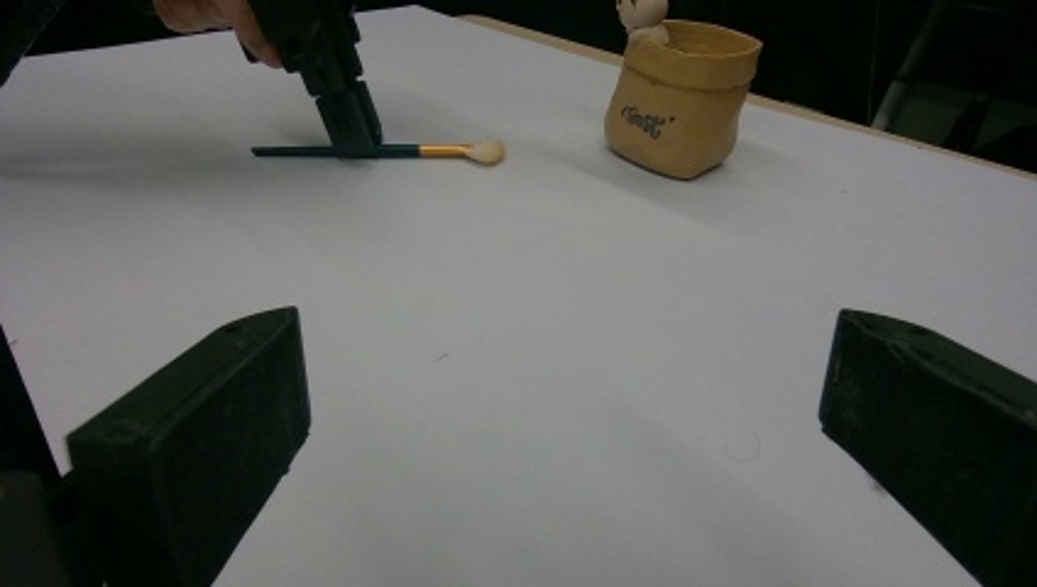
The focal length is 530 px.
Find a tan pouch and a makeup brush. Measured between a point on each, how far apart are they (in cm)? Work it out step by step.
Tan pouch: at (681, 89), depth ≈ 30.3 cm
Makeup brush: at (487, 152), depth ≈ 34.4 cm
Offset across the image ≈ 11.6 cm
Depth offset = 34.4 - 30.3 = 4.1 cm
Distance = sqrt(offset across the image^2 + depth offset^2) = sqrt(11.6^2 + 4.1^2) = 12.3 cm
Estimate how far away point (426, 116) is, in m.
0.405
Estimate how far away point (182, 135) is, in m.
0.362
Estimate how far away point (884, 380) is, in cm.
7.8
